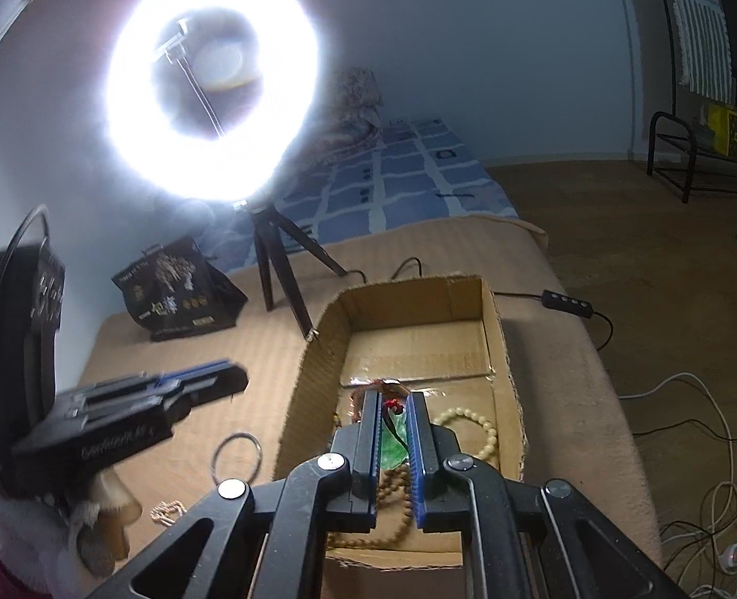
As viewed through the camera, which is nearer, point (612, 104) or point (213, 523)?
point (213, 523)

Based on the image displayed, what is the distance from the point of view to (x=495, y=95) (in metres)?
1.251

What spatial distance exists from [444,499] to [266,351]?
38.2 centimetres

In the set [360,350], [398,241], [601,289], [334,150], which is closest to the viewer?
[360,350]

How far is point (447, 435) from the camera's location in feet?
0.299

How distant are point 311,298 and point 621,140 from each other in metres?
1.934

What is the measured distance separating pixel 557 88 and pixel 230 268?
168.6 cm

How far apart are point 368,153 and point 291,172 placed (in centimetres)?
28.3

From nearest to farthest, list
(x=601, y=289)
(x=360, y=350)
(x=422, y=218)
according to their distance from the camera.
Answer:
1. (x=360, y=350)
2. (x=422, y=218)
3. (x=601, y=289)

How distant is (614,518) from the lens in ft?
0.494

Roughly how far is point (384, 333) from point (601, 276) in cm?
78.3

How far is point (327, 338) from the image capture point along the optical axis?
0.333 metres

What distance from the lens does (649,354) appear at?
1.749 ft

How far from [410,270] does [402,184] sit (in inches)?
14.76

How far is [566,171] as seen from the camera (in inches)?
51.42

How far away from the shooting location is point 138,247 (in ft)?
2.661

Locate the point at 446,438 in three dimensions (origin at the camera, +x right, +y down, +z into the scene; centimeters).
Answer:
(2.4, 4.3, 9.0)

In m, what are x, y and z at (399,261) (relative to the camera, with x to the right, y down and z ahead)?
(0.046, -0.057, 0.475)

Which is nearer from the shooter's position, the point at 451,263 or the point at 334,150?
the point at 451,263

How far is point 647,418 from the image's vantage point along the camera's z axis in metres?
0.433

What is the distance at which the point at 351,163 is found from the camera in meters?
0.993

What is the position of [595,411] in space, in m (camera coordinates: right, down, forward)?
(0.211, 0.102, 0.230)

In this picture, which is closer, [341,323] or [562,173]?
[341,323]
